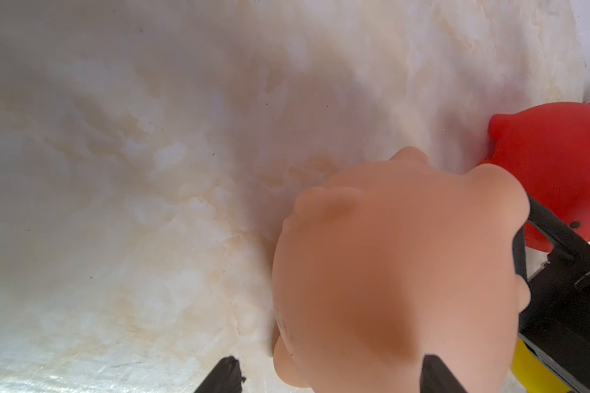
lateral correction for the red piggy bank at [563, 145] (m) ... right by 0.180
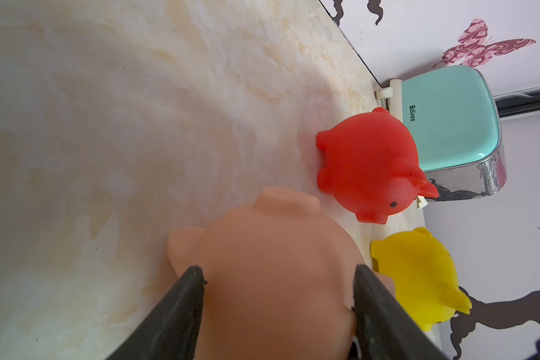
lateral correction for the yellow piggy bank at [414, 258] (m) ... right by 0.190
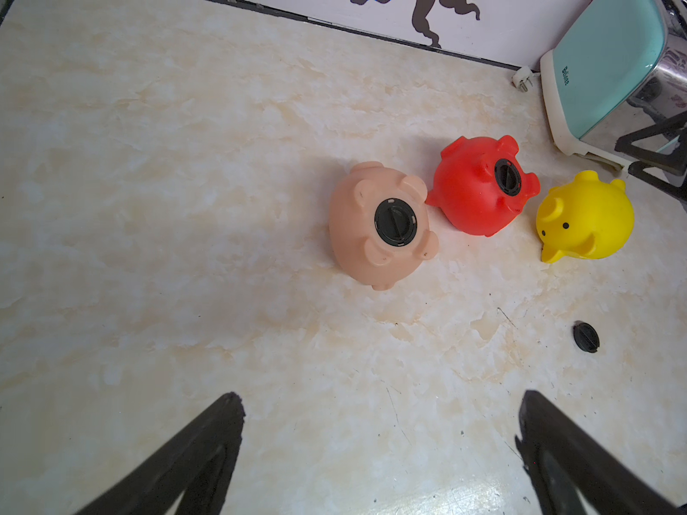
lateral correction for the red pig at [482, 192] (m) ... right by 0.116
